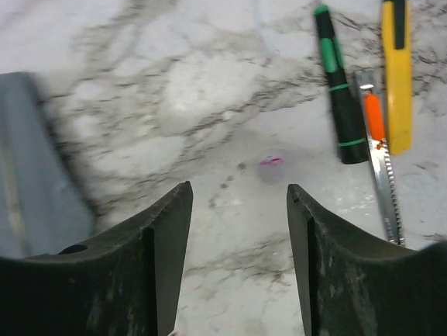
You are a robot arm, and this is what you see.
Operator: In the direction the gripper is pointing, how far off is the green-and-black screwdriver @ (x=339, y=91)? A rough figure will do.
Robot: 67 millimetres more.
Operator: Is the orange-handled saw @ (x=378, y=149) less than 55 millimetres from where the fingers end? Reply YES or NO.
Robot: NO
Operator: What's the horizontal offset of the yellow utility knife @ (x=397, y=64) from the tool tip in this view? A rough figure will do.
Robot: Around 96 millimetres to the right.
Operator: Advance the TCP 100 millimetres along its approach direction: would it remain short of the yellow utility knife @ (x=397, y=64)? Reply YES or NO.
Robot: NO
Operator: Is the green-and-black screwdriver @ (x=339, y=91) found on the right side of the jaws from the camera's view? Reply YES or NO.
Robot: YES
